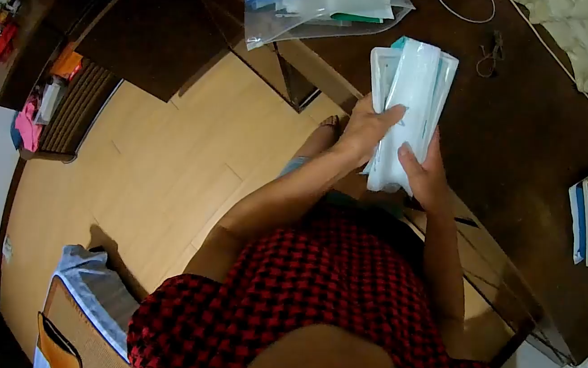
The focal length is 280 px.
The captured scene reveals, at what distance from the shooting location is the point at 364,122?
1.123 ft

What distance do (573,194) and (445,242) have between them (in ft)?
1.40

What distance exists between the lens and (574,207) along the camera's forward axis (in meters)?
0.39

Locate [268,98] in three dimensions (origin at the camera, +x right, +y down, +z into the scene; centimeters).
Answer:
(-11.6, -36.2, 115.0)

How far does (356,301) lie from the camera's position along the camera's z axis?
27.0 cm

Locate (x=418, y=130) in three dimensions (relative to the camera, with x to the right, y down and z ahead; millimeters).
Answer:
(174, -77, 360)

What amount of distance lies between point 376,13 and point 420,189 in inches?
12.38

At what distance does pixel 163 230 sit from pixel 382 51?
129.5cm

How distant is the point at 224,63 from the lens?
1.16 m

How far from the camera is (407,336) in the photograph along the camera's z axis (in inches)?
9.13

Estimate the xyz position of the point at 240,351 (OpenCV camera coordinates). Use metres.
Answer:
(-0.046, 0.129, 0.185)

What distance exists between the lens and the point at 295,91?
3.594 ft

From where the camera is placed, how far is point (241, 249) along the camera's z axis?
0.32m

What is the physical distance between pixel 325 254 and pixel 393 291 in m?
0.09

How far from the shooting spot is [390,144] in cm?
39.4

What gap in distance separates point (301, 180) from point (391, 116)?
14.9cm

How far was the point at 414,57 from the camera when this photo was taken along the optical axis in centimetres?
32.0
